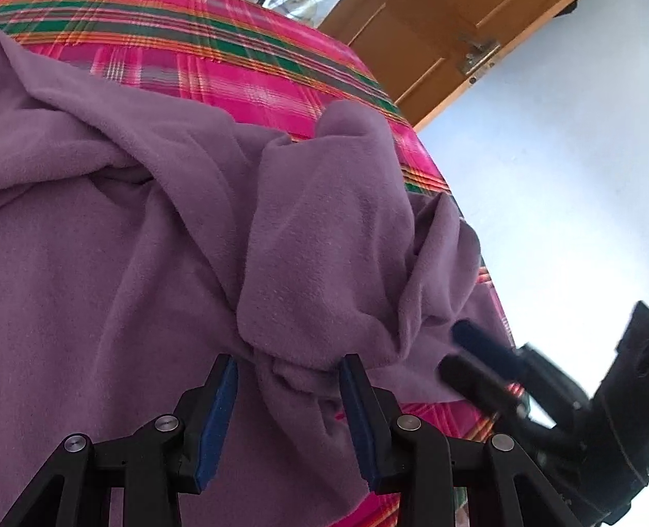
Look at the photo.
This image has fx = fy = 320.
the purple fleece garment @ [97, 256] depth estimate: 114 mm.
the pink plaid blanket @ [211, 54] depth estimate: 253 mm.
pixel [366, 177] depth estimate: 132 mm.
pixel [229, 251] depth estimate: 142 mm.
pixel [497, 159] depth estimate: 1028 mm.
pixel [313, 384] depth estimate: 124 mm.
